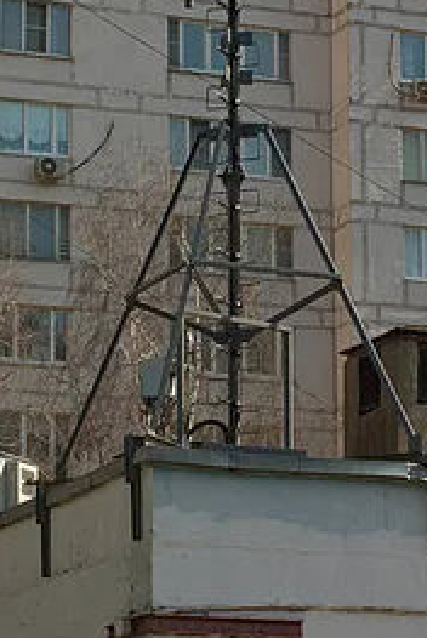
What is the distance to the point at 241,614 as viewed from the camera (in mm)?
20430

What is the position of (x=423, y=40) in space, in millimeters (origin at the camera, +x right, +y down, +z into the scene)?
(5138, -6831, 60948)

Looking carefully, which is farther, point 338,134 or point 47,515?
point 338,134

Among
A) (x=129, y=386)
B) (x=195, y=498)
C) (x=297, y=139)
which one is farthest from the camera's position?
(x=297, y=139)

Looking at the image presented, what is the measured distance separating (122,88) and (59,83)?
1.50 m

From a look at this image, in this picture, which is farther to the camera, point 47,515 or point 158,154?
point 158,154

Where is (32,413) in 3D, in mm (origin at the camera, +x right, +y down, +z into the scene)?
(-3883, 2033, 53589)

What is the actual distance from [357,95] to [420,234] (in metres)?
3.65

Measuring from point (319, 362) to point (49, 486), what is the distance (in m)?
36.5

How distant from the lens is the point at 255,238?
56559 millimetres

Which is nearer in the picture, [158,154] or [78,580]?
[78,580]

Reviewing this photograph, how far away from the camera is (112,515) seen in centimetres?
2107

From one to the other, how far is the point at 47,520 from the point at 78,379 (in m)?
30.7

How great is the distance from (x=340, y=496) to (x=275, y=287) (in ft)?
121

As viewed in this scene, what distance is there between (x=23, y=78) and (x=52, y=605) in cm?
3682

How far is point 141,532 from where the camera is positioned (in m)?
20.5

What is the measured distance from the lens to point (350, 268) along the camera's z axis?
58431mm

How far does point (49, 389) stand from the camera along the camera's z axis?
54.2 metres

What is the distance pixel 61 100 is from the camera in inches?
2292

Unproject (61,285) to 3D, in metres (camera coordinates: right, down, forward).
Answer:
(-3.43, -0.77, 56.46)

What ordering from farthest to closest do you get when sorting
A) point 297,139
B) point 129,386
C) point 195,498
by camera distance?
point 297,139 > point 129,386 > point 195,498

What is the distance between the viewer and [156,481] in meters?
20.4

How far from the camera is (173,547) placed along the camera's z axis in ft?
66.8
